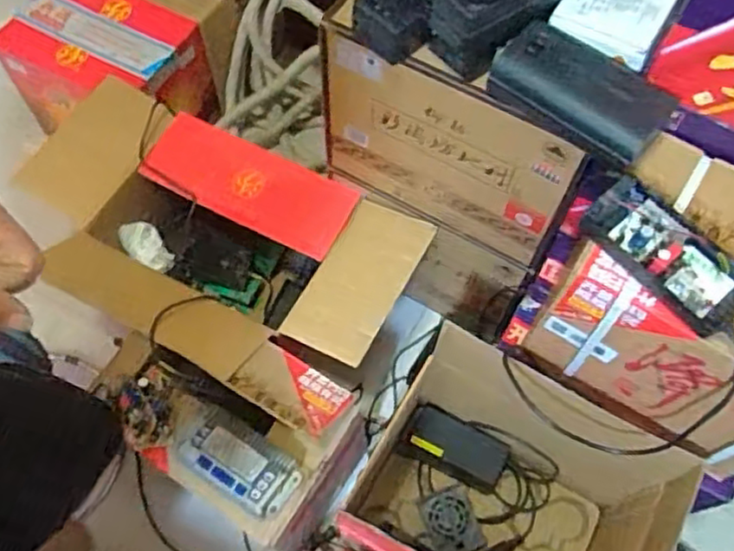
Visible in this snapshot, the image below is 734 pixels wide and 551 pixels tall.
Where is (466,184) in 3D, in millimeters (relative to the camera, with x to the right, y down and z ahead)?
(144, -131, 982)

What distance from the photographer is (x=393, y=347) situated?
1.344 meters

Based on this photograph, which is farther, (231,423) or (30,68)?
(30,68)

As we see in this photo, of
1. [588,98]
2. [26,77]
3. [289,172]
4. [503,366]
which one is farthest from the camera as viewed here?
[26,77]

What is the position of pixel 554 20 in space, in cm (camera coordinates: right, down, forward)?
(22.0, -29.9, 80.2)

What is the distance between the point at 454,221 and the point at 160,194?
53.5 centimetres

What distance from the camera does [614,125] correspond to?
2.415 ft

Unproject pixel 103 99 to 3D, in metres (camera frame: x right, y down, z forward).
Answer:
(-0.485, -0.324, 1.254)

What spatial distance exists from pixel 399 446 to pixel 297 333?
12.27 inches

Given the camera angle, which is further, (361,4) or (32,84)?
(32,84)

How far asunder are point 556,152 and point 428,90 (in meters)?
0.179

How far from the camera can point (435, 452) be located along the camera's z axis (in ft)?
3.756

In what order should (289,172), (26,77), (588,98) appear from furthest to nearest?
(26,77) > (289,172) > (588,98)

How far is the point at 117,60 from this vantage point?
1.261m

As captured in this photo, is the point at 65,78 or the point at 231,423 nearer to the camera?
the point at 231,423

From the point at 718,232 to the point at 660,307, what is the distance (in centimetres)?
12.8

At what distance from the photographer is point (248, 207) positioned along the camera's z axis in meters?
1.157

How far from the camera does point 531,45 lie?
2.571 feet

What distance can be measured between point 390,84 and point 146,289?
1.547 feet

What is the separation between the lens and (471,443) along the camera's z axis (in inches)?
45.62

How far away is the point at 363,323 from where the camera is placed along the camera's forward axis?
103.3 cm

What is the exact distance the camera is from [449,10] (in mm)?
754

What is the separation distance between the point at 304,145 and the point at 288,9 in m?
0.271
